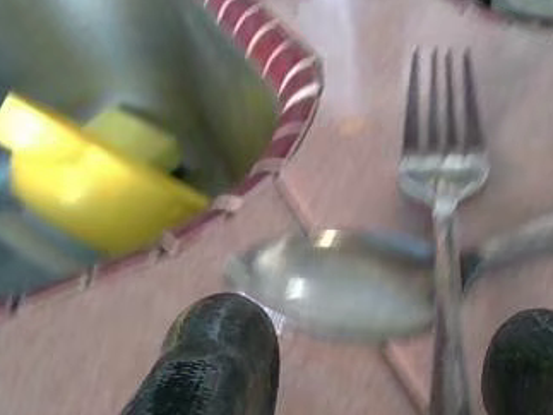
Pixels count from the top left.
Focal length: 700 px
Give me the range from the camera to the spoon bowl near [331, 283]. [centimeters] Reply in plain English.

The camera is separated from the spoon bowl near [331, 283] by 16.3 centimeters.

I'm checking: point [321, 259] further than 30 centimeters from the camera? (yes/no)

no

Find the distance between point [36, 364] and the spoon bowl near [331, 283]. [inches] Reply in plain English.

From point [36, 364] to the spoon bowl near [331, 283] it is 2.8 inches.

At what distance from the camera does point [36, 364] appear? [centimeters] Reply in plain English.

Relative to the camera, point [36, 364] sits at a depth of 16.4 centimeters.

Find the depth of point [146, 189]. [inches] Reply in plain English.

From the lens, point [146, 189] is about 13.6 inches away.

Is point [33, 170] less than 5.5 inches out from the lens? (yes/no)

no

